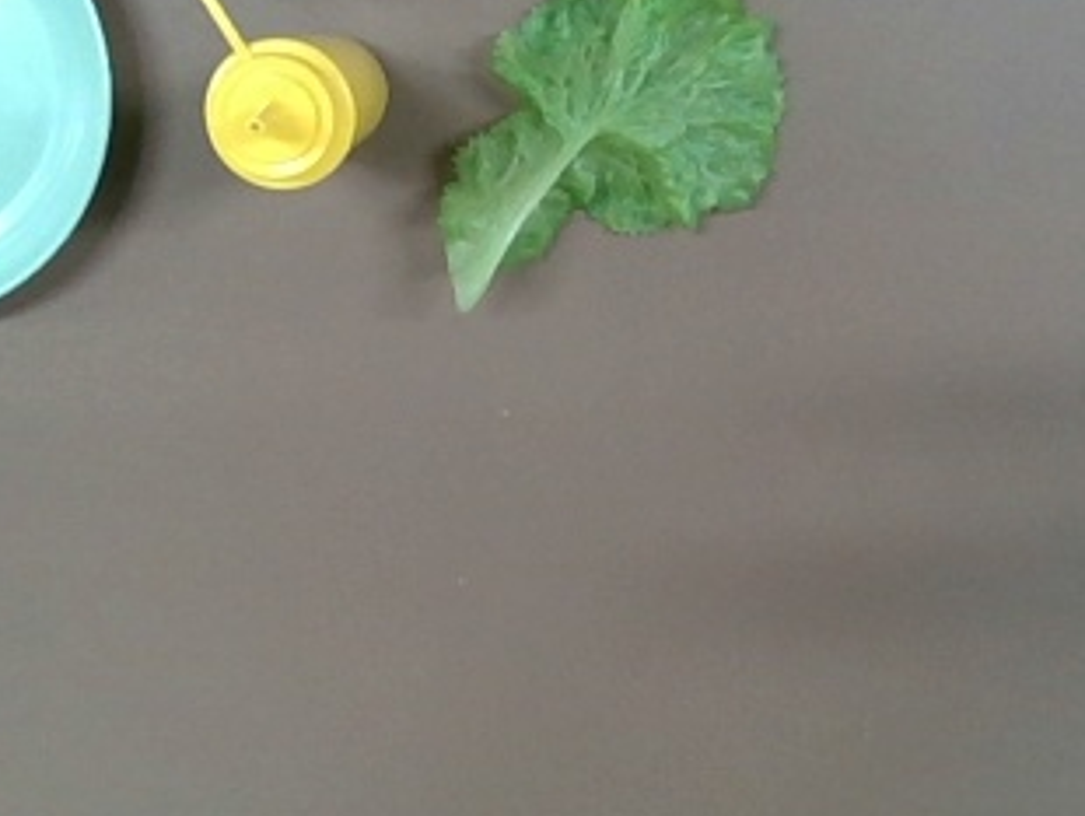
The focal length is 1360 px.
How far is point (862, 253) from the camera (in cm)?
59.3
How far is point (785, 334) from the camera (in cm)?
60.1
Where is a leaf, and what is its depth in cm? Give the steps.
Location: (649, 78)
Endpoints: (455, 169), (770, 54)
Size in pixels = sqrt((770 - 455)**2 + (169 - 54)**2) = 335 px
Physical size ~ 13.9 cm
Distance from the camera = focal length * physical size / size in pixels = 1360 * 13.9 / 335 = 56.4 cm
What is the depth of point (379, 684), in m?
0.637
